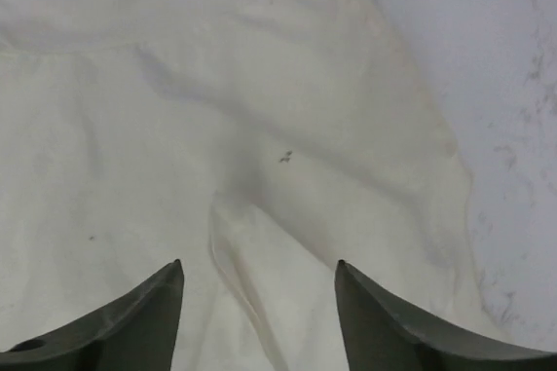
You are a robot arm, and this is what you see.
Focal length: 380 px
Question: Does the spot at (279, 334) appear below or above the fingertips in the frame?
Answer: In the frame, the spot at (279, 334) is below the fingertips.

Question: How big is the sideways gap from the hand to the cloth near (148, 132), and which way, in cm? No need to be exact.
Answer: Something like 7 centimetres to the left.

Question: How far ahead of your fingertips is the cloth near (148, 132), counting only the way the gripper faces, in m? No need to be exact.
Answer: 0.12 metres from the fingertips.

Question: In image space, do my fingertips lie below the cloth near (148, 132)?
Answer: Yes.

